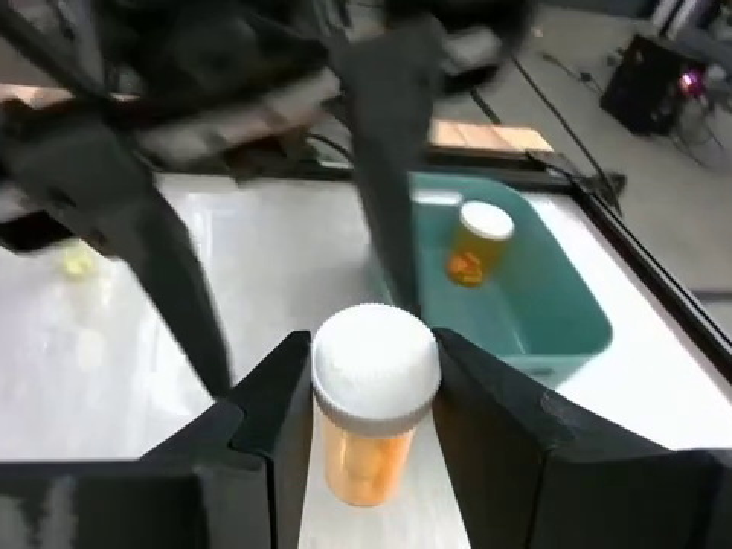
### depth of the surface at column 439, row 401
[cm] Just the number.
10.2

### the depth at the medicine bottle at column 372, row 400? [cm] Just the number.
9.1

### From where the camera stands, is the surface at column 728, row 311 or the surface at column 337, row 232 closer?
surface at column 337, row 232

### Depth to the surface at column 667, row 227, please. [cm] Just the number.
219.7

